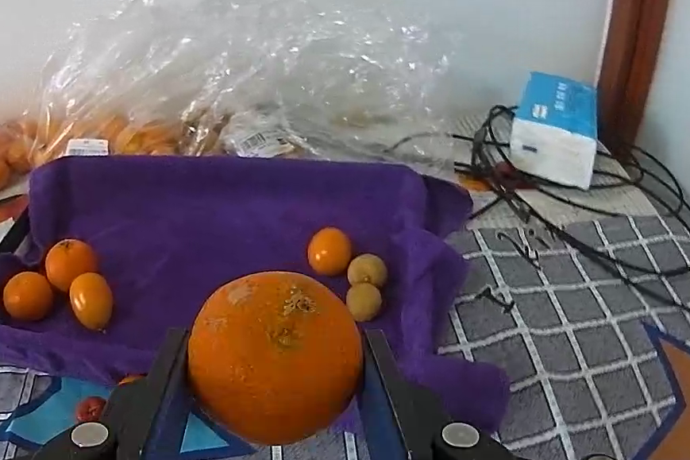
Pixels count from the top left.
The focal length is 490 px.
Camera-relative depth: does the purple towel at (170, 226) move closer or farther to get to the larger orange at (275, 345)? closer
The larger orange at (275, 345): which way does the purple towel at (170, 226) have to move to get there, right or left? right
If the fingers spread to 6.3 cm, is the larger orange at (275, 345) too wide for them? no
Horizontal direction for moving the purple towel at (170, 226) to the round orange fruit at (329, 248)? (left/right) right
The direction from the purple towel at (170, 226) to the larger orange at (275, 345) in the image: down or up? down
Against the round orange fruit at (329, 248) as a reference, what is the depth of the larger orange at (275, 345) relative to the camera? Answer farther or closer. closer
